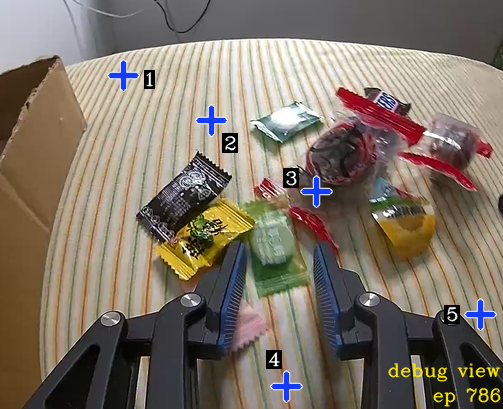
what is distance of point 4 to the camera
3.7 inches
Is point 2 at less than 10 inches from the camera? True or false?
true
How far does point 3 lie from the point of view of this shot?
5.2 inches
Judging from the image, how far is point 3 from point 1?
8.2 inches
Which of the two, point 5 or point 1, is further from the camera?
point 1
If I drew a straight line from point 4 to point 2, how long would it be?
6.5 inches
